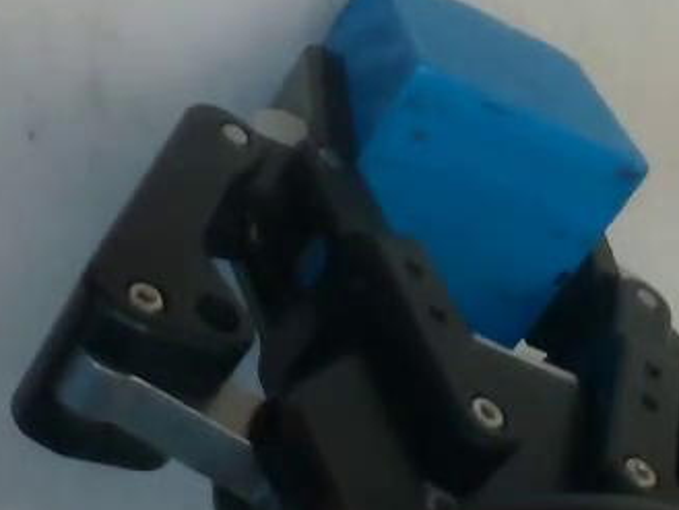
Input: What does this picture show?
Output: It shows a close-up of a black robotic gripper with a blue block between its fingers, against a pale background.
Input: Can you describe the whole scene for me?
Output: A black mechanical gripper with silver screws and a metal link reaches in from the bottom of the view. A blue block sits between its fingers, with dark marks near some of its edges. Behind them is a plain, pale surface.
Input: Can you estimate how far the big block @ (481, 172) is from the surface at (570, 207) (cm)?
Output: 1.8
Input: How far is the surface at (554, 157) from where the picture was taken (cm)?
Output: 21.6
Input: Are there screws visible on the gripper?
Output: Yes, several silver screws can be seen on its black parts.
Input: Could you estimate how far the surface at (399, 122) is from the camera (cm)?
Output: 21.0
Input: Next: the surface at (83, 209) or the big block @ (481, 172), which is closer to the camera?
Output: big block @ (481, 172)
